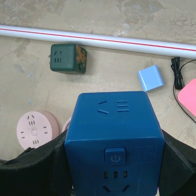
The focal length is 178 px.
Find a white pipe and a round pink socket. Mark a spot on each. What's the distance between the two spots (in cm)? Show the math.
White pipe: at (125, 43), depth ≈ 35.5 cm
Round pink socket: at (38, 129), depth ≈ 40.9 cm
Offset in the image plane ≈ 27.0 cm
Depth offset = 40.9 - 35.5 = 5.4 cm
Total distance = sqrt(offset in the image plane^2 + depth offset^2) = sqrt(27.0^2 + 5.4^2) = 27.5 cm
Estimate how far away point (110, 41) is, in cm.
36.4
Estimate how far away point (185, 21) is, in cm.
34.8
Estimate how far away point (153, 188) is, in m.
0.113
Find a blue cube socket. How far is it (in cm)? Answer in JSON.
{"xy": [115, 134], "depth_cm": 9.5}
